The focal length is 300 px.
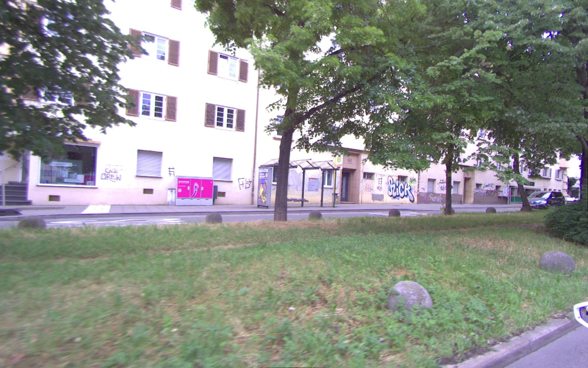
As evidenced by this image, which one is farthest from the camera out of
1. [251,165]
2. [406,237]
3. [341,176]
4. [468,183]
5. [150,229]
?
[468,183]

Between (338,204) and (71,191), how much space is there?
15.4 meters

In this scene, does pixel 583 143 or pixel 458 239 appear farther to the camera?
pixel 583 143

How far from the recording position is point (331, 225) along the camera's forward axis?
7839mm

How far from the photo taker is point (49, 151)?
4.52 meters

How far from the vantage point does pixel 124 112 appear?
20.9ft

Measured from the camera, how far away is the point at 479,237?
702 centimetres

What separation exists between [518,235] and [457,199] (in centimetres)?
2566

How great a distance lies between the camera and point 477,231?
7729 mm

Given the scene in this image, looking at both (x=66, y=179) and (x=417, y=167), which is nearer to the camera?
(x=417, y=167)

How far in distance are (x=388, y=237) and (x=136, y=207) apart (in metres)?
10.5

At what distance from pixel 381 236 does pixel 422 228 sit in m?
2.11

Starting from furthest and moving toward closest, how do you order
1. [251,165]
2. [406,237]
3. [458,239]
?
[251,165] → [458,239] → [406,237]

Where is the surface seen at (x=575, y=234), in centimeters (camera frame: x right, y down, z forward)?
(702, 116, 759)

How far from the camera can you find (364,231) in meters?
6.42

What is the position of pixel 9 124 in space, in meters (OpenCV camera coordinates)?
(-4.09, -0.84, 4.29)

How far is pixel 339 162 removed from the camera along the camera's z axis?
1983cm

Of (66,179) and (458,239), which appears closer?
(458,239)

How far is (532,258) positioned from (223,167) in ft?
52.5

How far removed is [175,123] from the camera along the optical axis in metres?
16.8

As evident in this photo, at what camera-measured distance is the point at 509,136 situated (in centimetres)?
1136

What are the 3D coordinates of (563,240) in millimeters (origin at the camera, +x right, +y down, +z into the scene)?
(6522, 1273, 7360)

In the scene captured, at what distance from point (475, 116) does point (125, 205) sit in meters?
13.8
